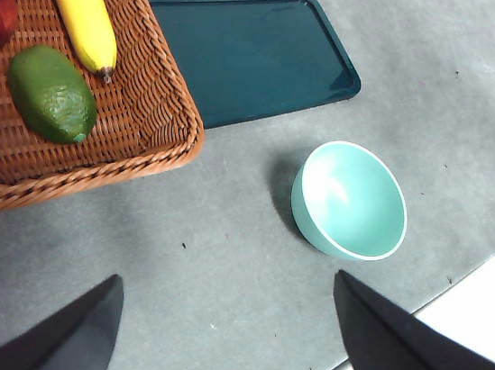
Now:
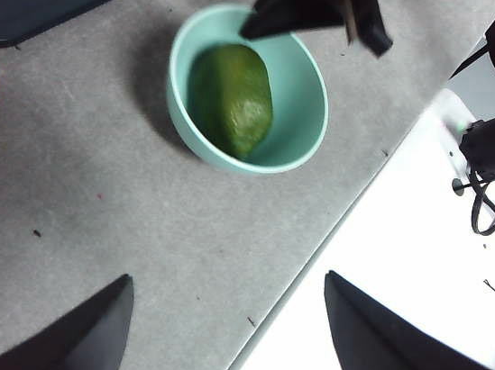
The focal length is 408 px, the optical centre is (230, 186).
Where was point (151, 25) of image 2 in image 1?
[286, 138]
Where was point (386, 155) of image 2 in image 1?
[450, 282]
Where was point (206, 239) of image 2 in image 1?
[290, 292]
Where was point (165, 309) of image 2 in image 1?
[250, 332]
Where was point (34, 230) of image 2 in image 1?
[183, 243]
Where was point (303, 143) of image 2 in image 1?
[381, 241]
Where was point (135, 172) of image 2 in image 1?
[253, 228]
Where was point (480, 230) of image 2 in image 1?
out of view
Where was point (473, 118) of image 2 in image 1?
out of view
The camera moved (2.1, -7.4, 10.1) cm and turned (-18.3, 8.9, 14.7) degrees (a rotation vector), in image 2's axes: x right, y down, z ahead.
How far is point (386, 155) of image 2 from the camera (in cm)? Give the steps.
Match in image 1: (450, 282)
Lens distortion: small
With the camera's turn undone = (450, 282) rotated by (18.3, -8.9, -14.7) degrees = (373, 102)
Disparity in y = 102 - 155 = -53 px
Pixels from centre = 102 - 186 = -84 px
Depth = (focal length * move down - pixels from centre * move ahead) / disparity = (408 * (-7.4) - (-84) * 10.1) / (-53) = (-3019.2 - (-848.4)) / (-53) = -2170.8 / (-53) = 41.0 cm
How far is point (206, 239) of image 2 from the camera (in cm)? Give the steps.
Match in image 1: (290, 292)
Lens distortion: small
With the camera's turn undone = (290, 292) rotated by (18.3, -8.9, -14.7) degrees = (233, 150)
Disparity in y = 150 - 239 = -89 px
Pixels from centre = 150 - 186 = -36 px
Depth = (focal length * move down - pixels from centre * move ahead) / disparity = (408 * (-7.4) - (-36) * 10.1) / (-89) = (-3019.2 - (-363.6)) / (-89) = -2655.6 / (-89) = 29.8 cm
